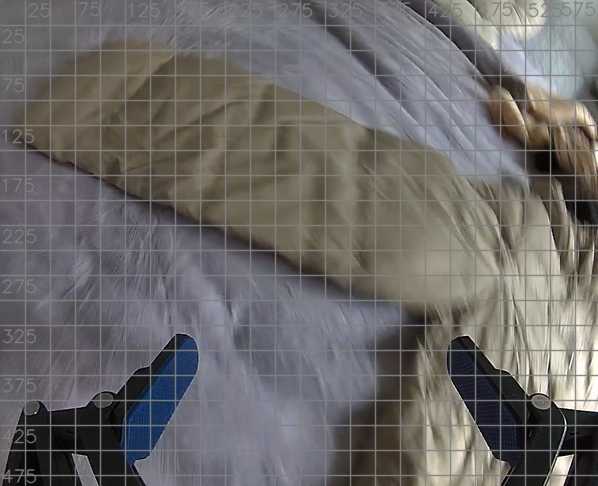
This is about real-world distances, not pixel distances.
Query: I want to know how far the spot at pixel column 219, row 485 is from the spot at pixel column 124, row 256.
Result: Looks like 12.6 cm.
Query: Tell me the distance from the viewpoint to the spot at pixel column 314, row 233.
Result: Roughly 16.7 cm.
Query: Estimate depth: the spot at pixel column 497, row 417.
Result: About 6.0 cm.
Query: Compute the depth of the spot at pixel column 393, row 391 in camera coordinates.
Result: Around 16.5 cm.
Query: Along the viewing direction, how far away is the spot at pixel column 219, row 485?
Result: The depth is 10.7 cm.
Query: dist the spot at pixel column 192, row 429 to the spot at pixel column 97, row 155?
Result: Just about 16.1 cm.
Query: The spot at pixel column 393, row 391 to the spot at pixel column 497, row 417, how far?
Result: 11.3 cm or so.
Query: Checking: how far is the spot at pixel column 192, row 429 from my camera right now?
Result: 11.7 cm from the camera.
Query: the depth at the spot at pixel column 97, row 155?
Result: Its depth is about 14.6 cm.
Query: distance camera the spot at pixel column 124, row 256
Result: About 13.8 cm.
